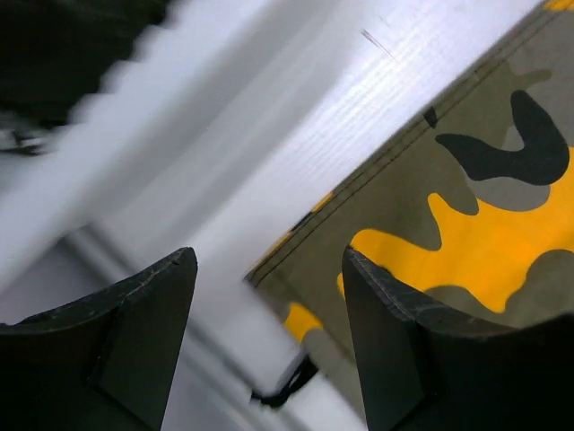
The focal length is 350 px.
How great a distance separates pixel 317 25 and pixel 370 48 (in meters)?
0.036

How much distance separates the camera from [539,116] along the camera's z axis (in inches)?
8.44

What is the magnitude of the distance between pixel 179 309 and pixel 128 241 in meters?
0.121

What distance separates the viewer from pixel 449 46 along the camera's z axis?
0.699 ft

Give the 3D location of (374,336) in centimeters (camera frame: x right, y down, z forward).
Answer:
(2.7, 3.3, 10.0)

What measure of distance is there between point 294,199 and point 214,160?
57 mm

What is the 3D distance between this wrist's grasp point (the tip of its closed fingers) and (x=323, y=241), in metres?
0.081

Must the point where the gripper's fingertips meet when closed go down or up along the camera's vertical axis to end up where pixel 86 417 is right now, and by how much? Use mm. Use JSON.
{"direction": "down", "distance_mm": 26}

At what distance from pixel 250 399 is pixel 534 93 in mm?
267

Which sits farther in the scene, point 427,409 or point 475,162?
point 475,162

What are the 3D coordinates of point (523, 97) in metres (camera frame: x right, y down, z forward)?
(0.149, -0.074, 0.213)

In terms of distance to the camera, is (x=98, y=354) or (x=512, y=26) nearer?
(x=98, y=354)

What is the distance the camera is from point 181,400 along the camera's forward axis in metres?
0.242

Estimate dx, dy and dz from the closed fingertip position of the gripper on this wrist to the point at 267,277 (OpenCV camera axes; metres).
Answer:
(-0.003, 0.021, 0.079)

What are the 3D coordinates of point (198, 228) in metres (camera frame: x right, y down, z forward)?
(-0.053, 0.006, 0.230)

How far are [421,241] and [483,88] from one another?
101mm

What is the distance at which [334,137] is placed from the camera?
0.221 meters

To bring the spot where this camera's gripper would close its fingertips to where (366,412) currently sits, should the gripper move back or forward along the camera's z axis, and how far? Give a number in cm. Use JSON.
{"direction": "back", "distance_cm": 3.9}

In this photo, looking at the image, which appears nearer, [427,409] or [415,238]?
[427,409]

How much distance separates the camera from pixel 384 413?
91mm

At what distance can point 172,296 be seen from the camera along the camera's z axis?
0.401 ft

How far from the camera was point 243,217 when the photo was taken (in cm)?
22.8

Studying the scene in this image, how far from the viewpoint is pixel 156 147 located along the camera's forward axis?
222 millimetres

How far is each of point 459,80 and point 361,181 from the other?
86 mm

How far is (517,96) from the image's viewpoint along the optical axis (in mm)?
213
